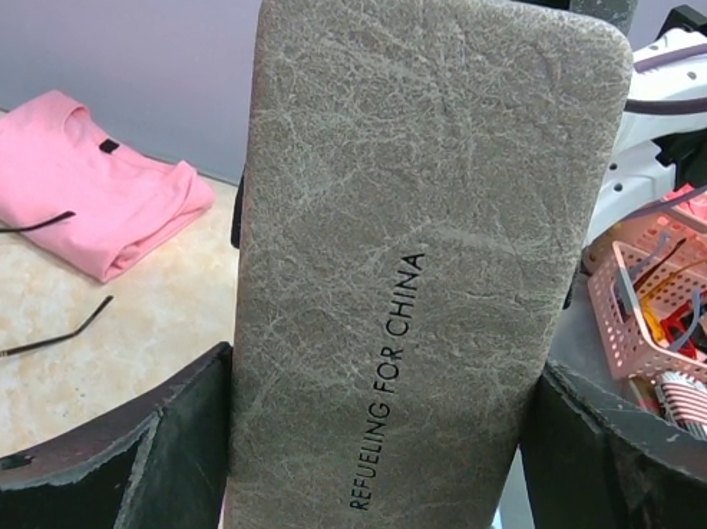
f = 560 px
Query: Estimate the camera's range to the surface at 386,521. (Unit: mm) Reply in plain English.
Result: From the viewpoint of this photo, the surface at 386,521 is 128 mm away.
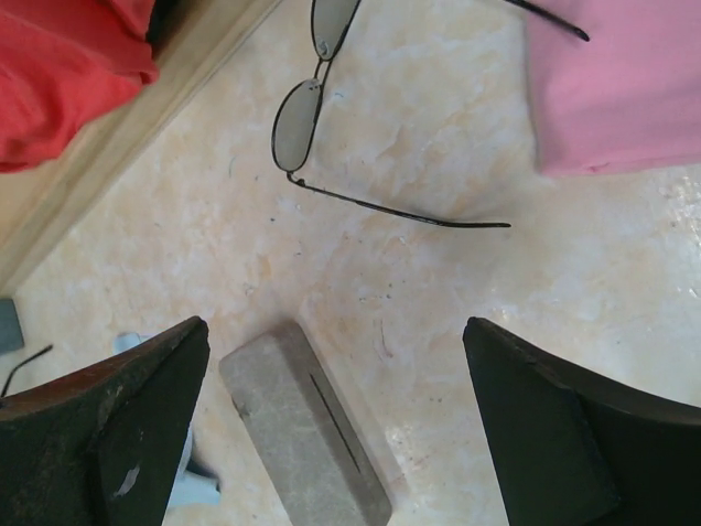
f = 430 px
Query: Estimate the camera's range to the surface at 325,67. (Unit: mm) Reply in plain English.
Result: From the viewpoint of this photo, the surface at 325,67 is 298 mm away.
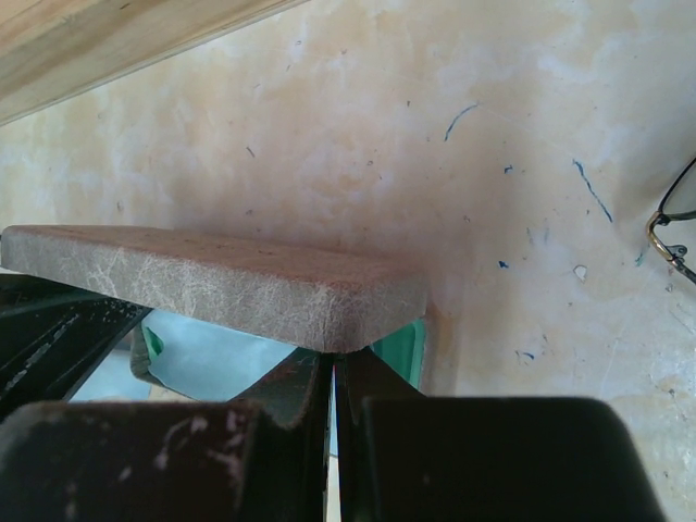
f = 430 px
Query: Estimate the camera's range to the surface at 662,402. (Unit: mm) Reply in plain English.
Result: From the viewpoint of this photo, the surface at 662,402 is 137 mm away.
